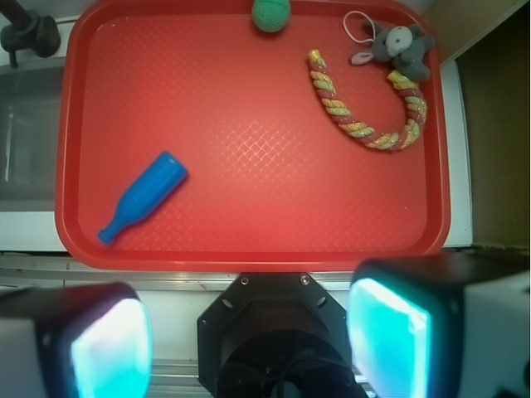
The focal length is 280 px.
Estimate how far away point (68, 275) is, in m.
0.299
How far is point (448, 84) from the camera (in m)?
0.322
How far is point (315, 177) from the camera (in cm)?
29.9
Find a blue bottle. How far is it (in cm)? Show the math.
Position in the image: (144, 196)
Edges: (99, 240), (178, 162)
Span in the image = sqrt((178 - 99)^2 + (240 - 162)^2) = 111 px
Actual span: about 11.6 cm
Depth = focal length * actual span / span in the image = 280 * 11.6 / 111 = 29.3 cm
